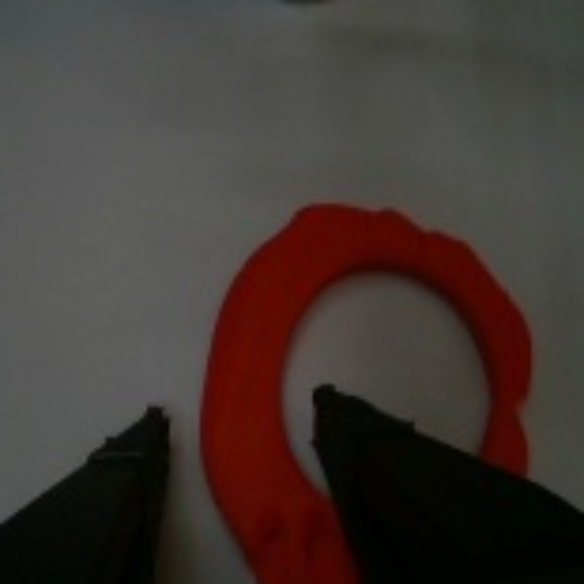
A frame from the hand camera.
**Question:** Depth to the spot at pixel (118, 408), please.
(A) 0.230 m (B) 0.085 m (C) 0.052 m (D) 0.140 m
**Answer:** D

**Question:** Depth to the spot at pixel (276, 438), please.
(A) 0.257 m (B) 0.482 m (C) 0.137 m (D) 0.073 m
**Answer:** C

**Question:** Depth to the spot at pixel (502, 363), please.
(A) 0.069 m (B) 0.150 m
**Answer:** B

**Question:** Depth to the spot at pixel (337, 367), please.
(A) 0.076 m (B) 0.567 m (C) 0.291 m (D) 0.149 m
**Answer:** D

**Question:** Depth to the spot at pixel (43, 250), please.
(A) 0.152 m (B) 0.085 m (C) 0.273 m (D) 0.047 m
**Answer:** A

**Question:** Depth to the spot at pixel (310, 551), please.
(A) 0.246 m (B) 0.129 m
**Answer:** B

